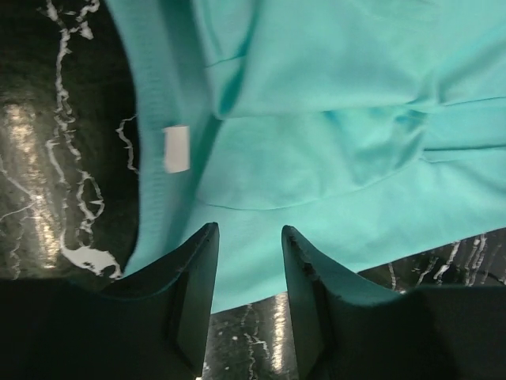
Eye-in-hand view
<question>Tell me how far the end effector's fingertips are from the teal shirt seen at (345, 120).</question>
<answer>0.110 m in a straight line.</answer>
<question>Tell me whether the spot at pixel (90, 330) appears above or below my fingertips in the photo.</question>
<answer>The spot at pixel (90, 330) appears below the fingertips in the photo.</answer>
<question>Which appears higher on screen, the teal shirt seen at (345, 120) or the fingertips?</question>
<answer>The teal shirt seen at (345, 120) is higher in the shot.</answer>
